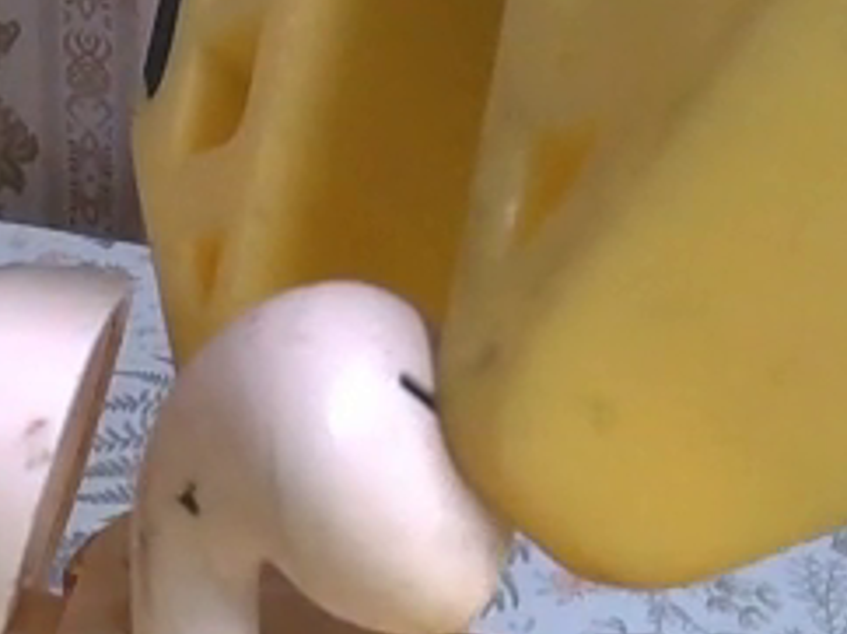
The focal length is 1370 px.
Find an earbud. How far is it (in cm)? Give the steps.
Position in the image: (299, 457)
Endpoints: (238, 321), (320, 607)
Span in pixels = √((320 - 238)² + (607 - 321)²) = 298 px
Actual span ≈ 1.4 cm
Distance = focal length · actual span / span in pixels = 1370 · 1.4 / 298 = 6.4 cm
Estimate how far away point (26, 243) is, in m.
0.794
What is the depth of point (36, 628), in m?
0.070
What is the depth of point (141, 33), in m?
0.822
